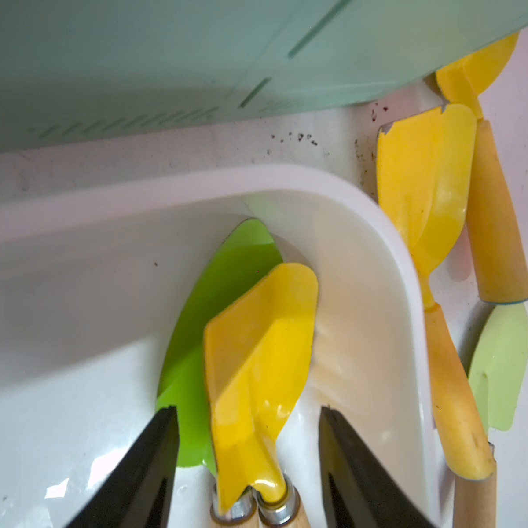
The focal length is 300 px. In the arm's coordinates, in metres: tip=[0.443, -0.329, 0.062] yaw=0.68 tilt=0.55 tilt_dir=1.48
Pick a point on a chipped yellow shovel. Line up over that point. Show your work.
Chipped yellow shovel: pixel (258, 338)
Spot straight below the gripper: (229, 401)
Gap right in the image ≈ 0.012 m
Gap up in the image ≈ 0.021 m
Image right, in the arm's axes = (cos(yaw), sin(yaw)) = (cos(0.68), sin(0.68)) = (0.778, 0.629)
Image up, in the arm's axes = (-sin(yaw), cos(yaw)) = (-0.629, 0.778)
Move = gap right × image right + gap up × image up = 0.012 × (0.778, 0.629) + 0.021 × (-0.629, 0.778) = (-0.004, 0.024) m
Goal = tip + move = (0.443, -0.329) + (-0.004, 0.024) = (0.439, -0.305) m
Distance to move = √((-0.004)² + 0.024²) = 0.024 m
Lined up before moving (within 0.02 m)? 0.024 ≥ 0.02, so no
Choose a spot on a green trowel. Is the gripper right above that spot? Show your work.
Green trowel: pixel (246, 257)
Spot straight below the gripper: (229, 401)
Gap right in the image ≈ 0.010 m
Gap up in the image ≈ 0.049 m
Image right, in the arm's axes = (cos(yaw), sin(yaw)) = (cos(0.68), sin(0.68)) = (0.778, 0.629)
Image up, in the arm's axes = (-sin(yaw), cos(yaw)) = (-0.629, 0.778)
Move = gap right × image right + gap up × image up = 0.010 × (0.778, 0.629) + 0.049 × (-0.629, 0.778) = (-0.023, 0.044) m
Goal = tip + move = (0.443, -0.329) + (-0.023, 0.044) = (0.420, -0.285) m
Distance to move = √((-0.023)² + 0.044²) = 0.050 m
Lined up (within 0.02 m)? 0.050 ≥ 0.02, so no
